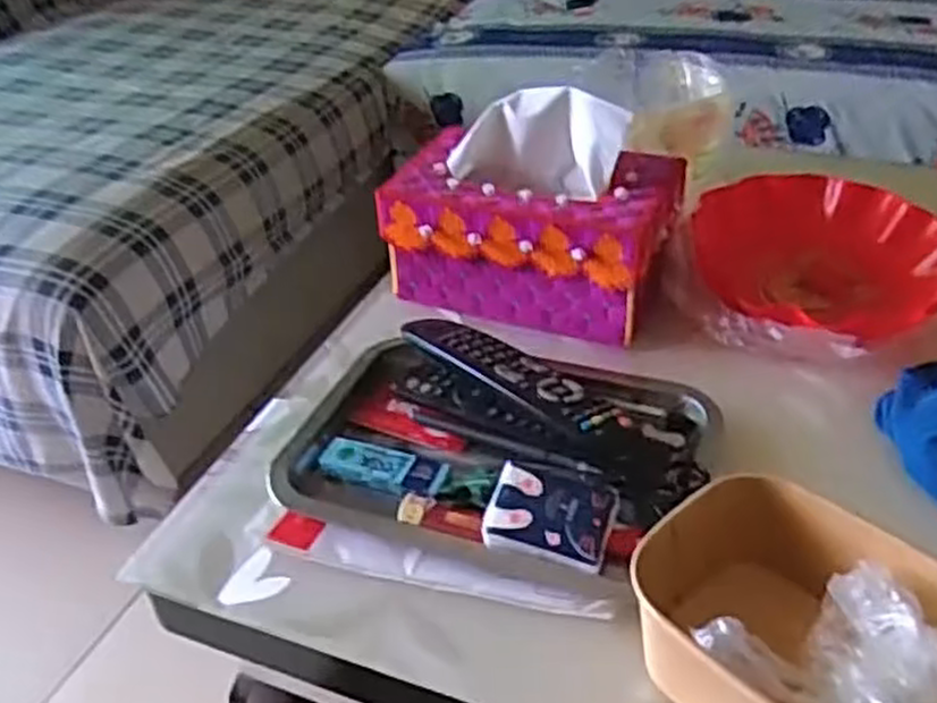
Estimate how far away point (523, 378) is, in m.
0.56
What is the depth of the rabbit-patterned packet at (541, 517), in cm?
47.7
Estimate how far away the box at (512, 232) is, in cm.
67.9
